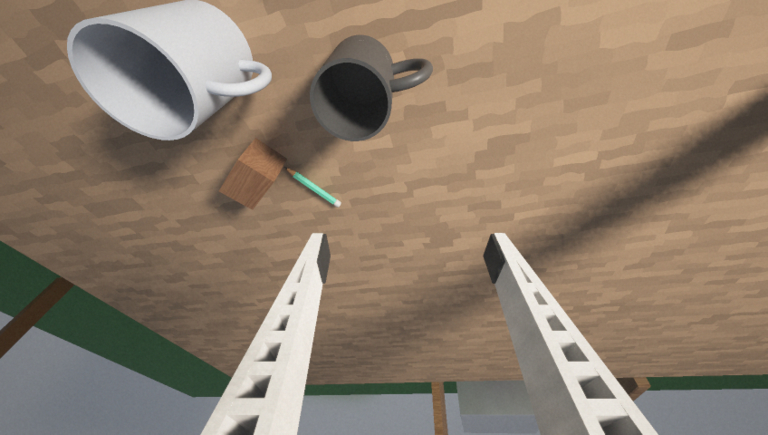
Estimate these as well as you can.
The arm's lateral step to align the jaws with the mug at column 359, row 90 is 1.5 inches left.
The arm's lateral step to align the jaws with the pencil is 4.3 inches left.
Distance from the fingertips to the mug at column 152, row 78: 11.9 inches.
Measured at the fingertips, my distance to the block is 10.5 inches.
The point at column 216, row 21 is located 10.8 inches from the end effector's fingertips.
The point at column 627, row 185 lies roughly 15.8 inches from the fingertips.
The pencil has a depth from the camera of 15.3 inches.
